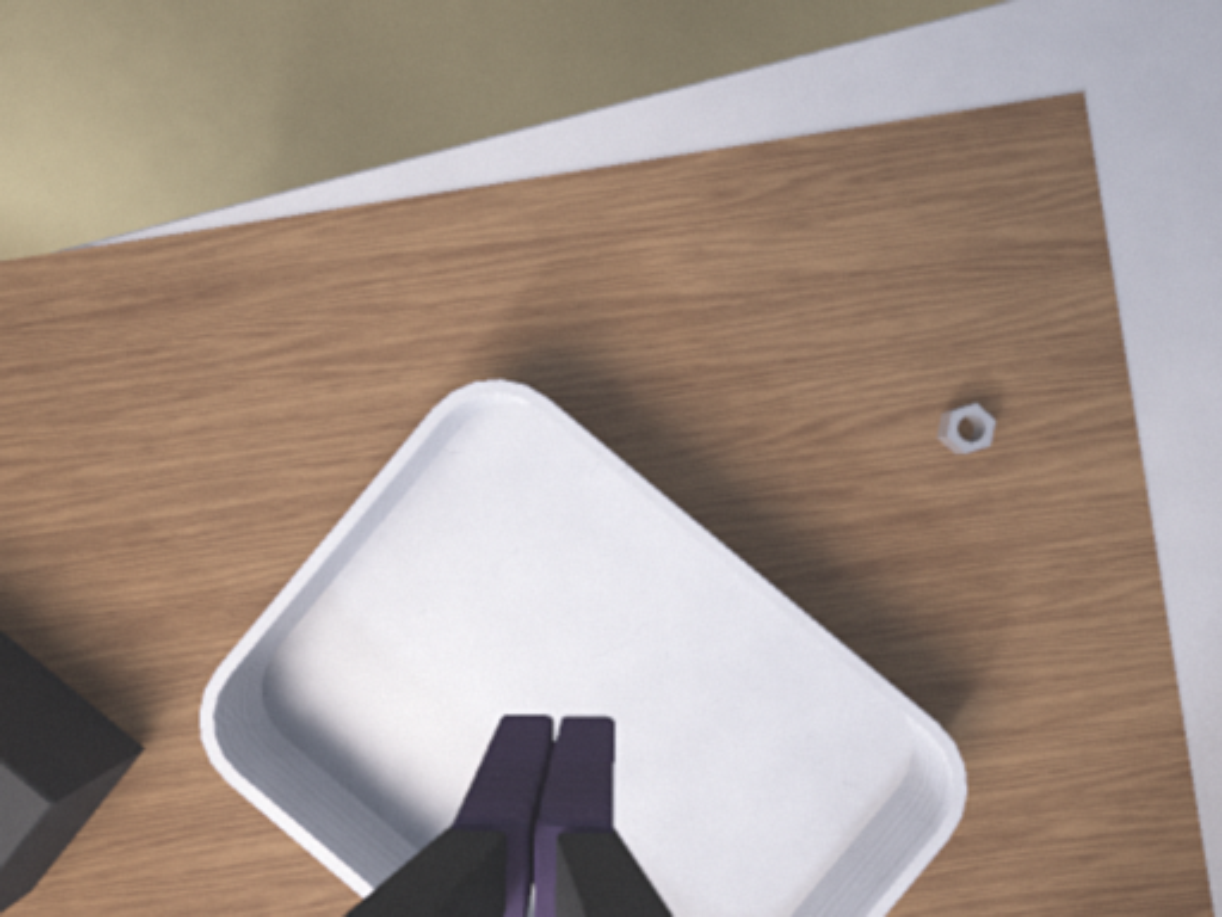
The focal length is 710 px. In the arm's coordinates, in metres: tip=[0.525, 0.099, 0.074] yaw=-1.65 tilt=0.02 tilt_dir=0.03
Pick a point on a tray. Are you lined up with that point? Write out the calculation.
Tray: pixel (585, 624)
Going straight down, the gripper lands at: (592, 594)
Error right in the image ≈ -0.002 m
Error up in the image ≈ -0.011 m
Image right, in the arm's axes = (cos(yaw), sin(yaw)) = (cos(-1.65), sin(-1.65)) = (-0.079, -0.997)
Image up, in the arm's axes = (-sin(yaw), cos(yaw)) = (0.997, -0.079)
Move = error right × image right + error up × image up = -0.002 × (-0.079, -0.997) + (-0.011) × (0.997, -0.079) = (-0.011, 0.003) m
Goal = tip + move = (0.525, 0.099) + (-0.011, 0.003) = (0.514, 0.102) m
Distance to move = √((-0.011)² + 0.003²) = 0.011 m
Lined up (within 0.02 m)? 0.011 < 0.02, so yes
